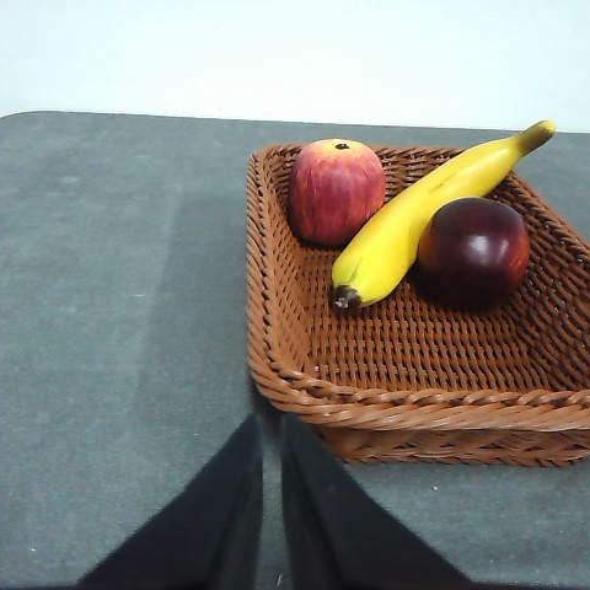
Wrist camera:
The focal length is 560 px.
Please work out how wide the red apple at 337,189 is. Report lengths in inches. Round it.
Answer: 3 in
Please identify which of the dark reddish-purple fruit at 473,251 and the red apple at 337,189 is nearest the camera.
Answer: the dark reddish-purple fruit
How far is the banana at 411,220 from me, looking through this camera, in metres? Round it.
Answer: 0.36 m
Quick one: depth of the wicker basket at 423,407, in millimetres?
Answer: 207 mm
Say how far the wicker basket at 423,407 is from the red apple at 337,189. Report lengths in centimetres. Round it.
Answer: 20 cm
